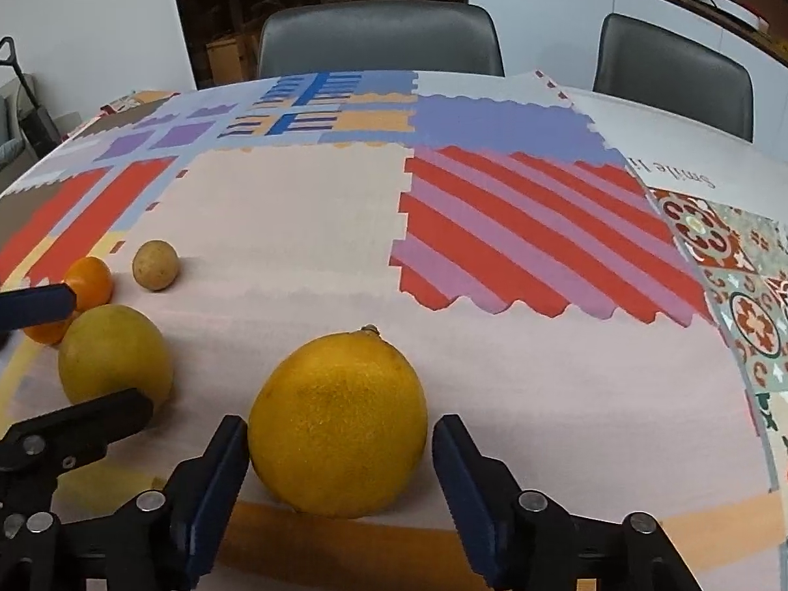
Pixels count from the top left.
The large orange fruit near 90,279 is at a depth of 19.1 cm.
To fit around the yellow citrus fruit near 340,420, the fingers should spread 5.2 cm.
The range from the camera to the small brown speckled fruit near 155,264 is 19.7 cm.
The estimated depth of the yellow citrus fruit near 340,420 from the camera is 9.6 cm.
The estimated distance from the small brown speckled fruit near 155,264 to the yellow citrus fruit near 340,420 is 15.0 cm.
